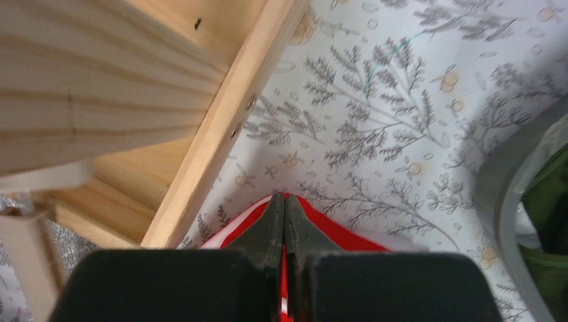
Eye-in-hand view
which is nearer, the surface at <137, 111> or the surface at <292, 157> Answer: The surface at <137, 111>.
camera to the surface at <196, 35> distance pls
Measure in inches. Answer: 8.2 inches.
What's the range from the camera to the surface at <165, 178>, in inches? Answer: 8.9 inches.
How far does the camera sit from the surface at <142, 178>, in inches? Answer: 9.0 inches.
